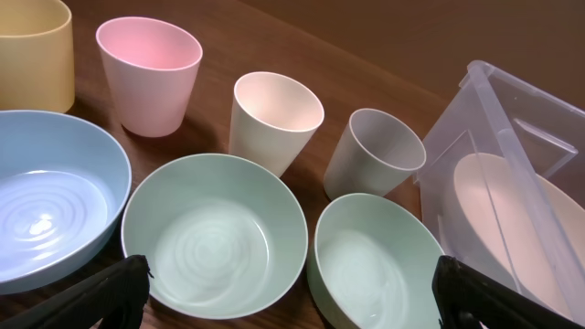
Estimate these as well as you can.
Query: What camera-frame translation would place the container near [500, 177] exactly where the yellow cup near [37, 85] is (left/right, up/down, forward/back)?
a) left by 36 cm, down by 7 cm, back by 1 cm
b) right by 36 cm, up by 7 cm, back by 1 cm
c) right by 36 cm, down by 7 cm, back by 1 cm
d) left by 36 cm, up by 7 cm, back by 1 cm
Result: d) left by 36 cm, up by 7 cm, back by 1 cm
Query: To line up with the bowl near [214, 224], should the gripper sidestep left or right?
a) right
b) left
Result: b) left
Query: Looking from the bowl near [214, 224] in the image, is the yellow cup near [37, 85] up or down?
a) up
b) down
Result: a) up
